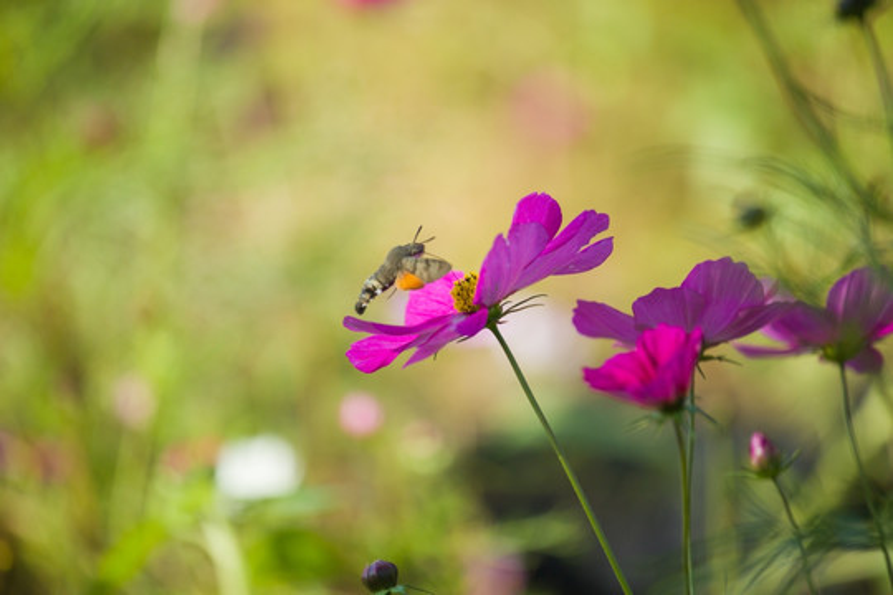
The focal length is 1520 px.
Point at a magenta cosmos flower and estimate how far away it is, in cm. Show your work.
Location: (487, 290)
Opposite edges: (351, 362), (602, 214)
Size in the image = √((602 − 351)² + (362 − 214)²) = 291 px
Actual size ≈ 7.3 cm
Depth = focal length × actual size / size in the image = 1520 × 7.3 / 291 = 38.1 cm
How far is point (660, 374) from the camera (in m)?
0.353
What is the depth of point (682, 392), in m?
0.361
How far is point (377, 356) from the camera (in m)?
0.379
